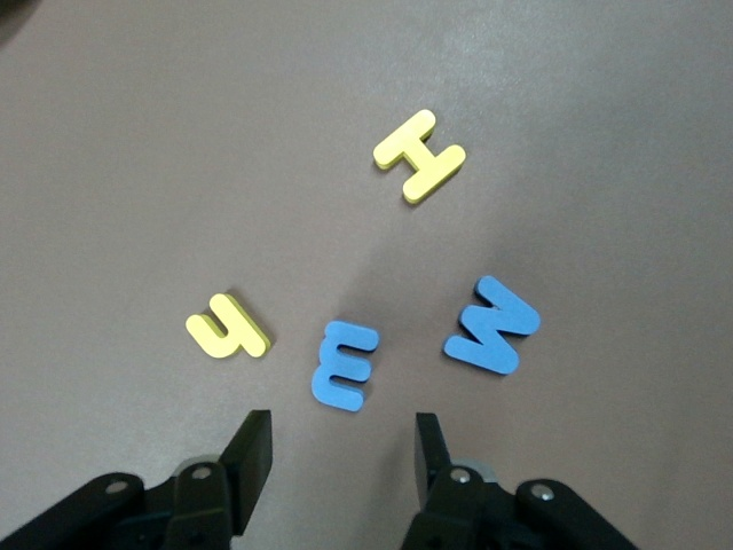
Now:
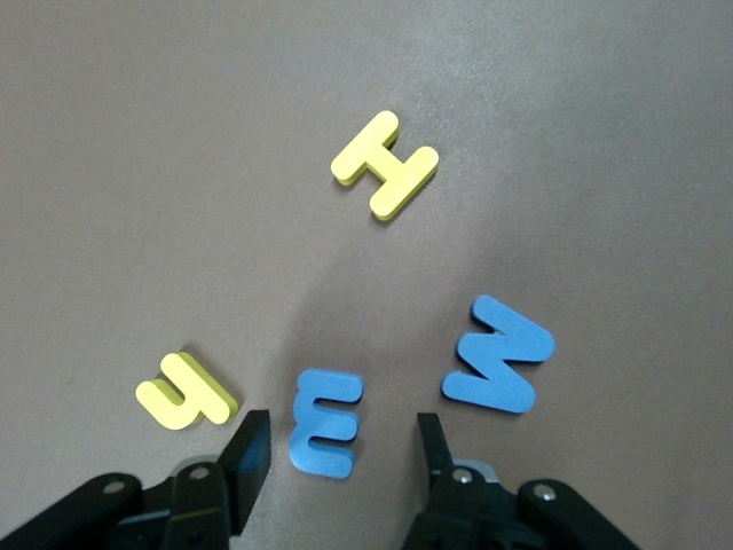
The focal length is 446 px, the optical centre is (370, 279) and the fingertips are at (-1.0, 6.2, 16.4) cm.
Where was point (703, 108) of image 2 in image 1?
[689, 142]
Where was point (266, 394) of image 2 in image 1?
[296, 337]
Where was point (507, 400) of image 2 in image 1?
[496, 363]
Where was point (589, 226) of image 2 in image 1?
[581, 229]
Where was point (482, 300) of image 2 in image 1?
[486, 280]
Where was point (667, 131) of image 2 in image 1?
[656, 158]
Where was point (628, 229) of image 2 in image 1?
[612, 236]
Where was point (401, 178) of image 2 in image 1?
[432, 169]
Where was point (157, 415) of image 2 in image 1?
[202, 344]
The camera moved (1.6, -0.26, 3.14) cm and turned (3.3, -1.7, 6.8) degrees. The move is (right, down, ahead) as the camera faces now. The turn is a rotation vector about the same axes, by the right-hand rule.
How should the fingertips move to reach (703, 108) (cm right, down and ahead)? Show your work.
In image 1: (689, 142)
Lens distortion: small
Without the rotation = (689, 142) rotated by (-3.3, 1.7, -6.8) degrees = (686, 130)
Disparity in y = 130 - 108 = 22 px
Pixels from centre = 130 - 279 = -149 px
Depth = (focal length · move down - pixels from centre · move ahead) / disparity = (446 · (-0.26) - (-149) · 3.14) / 22 = (-115.96 - (-467.86)) / 22 = 351.9 / 22 = 16.0 cm
Right of the camera ≈ 12.1 cm
Down from the camera ≈ -6.2 cm
From the fingertips = (right, down, depth) - fingertips = (12.1, -6.2, 16.0) - (-1.0, 6.2, 16.4) = (13.1, -12.4, -0.4) cm
Between the fingers? no
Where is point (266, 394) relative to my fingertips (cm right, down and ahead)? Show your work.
In image 1: (296, 337)
Lens distortion: small
Without the rotation = (296, 337) rotated by (-3.3, 1.7, -6.8) degrees = (318, 371)
Disparity in x = 318 - 266 = 52 px
Pixels from centre = 318 - 370 = -52 px
Depth = (focal length · move right - pixels from centre · move ahead) / disparity = (446 · 1.6 - (-52) · 3.14) / 52 = (713.6 - (-163.28)) / 52 = 876.88 / 52 = 16.9 cm
Right of the camera = (x - centre x) · depth / focal length = (266 - 370) · 16.9 / 446 = -3.9 cm
Down from the camera = (y - centre y) · depth / focal length = (394 - 279) · 16.9 / 446 = 4.4 cm
From the fingertips = (right, down, depth) - fingertips = (-3.9, 4.4, 16.9) - (-1.0, 6.2, 16.4) = (-2.9, -1.8, 0.5) cm
Between the fingers? no
